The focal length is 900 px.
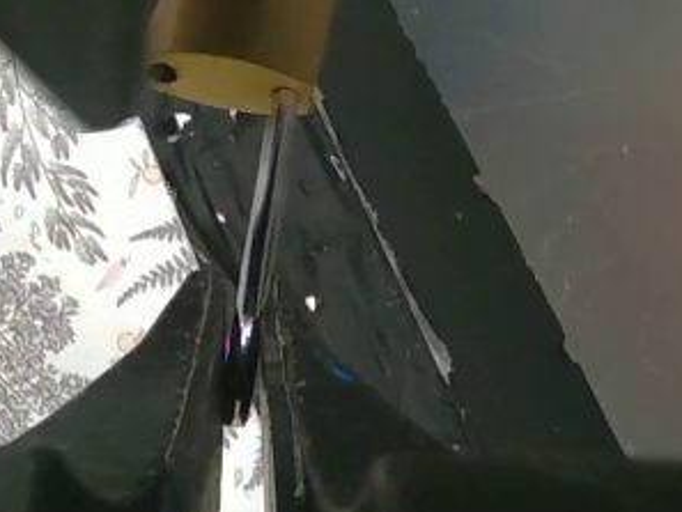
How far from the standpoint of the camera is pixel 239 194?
0.39 metres

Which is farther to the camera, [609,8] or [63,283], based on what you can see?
[609,8]

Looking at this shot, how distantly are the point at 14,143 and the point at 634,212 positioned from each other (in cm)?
27.6

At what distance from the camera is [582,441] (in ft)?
1.25

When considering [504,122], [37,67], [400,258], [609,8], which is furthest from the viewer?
[609,8]

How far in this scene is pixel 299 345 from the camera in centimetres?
11.1

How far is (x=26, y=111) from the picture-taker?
37.8cm

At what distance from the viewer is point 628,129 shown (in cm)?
43.1

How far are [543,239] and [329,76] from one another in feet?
0.39

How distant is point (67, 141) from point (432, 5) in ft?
0.61

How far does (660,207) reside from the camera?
1.383 feet

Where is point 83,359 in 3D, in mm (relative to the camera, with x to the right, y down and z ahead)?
(-102, 41, 353)

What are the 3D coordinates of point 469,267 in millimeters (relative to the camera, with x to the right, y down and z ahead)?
(54, 4, 394)

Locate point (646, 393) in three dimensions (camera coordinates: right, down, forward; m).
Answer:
(0.126, 0.056, 0.393)

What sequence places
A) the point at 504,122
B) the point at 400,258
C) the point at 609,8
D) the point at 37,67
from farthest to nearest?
the point at 609,8
the point at 504,122
the point at 400,258
the point at 37,67

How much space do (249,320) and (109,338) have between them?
24.5 centimetres

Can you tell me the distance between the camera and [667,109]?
43.9 cm

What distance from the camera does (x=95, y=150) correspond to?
0.38m

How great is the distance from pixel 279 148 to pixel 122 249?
0.23 metres

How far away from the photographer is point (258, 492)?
351 mm

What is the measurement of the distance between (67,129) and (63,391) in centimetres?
11.3

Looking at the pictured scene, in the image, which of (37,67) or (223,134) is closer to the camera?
(37,67)

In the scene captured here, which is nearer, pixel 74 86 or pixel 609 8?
pixel 74 86
